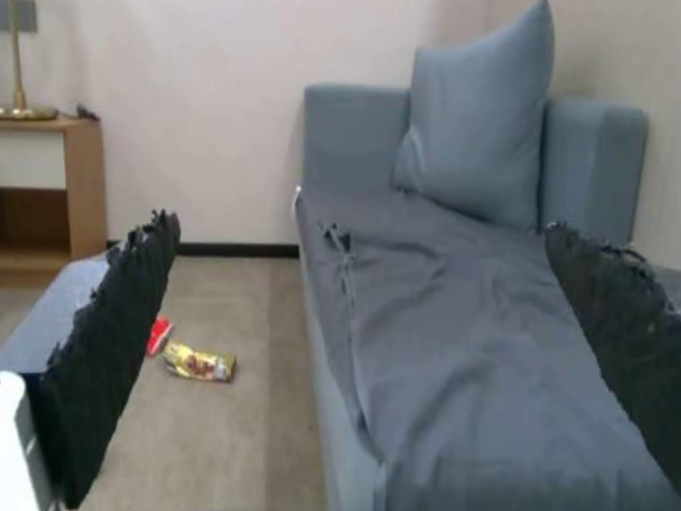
the spot at x=164, y=154 depth estimate - 1.82 m
the spot at x=199, y=46 camera depth - 1.75 m
viewer distance to the spot at x=147, y=422 - 1.02 m
